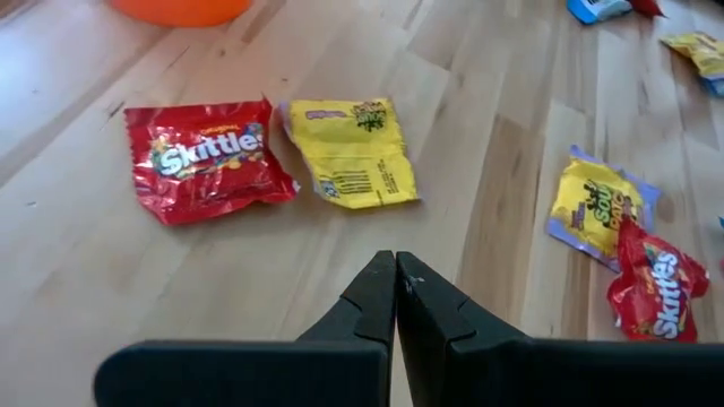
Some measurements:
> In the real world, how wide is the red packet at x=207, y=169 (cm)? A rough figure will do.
about 7 centimeters
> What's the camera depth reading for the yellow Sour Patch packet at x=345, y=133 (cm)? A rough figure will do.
about 22 centimeters
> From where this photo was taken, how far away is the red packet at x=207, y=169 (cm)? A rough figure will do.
about 19 centimeters
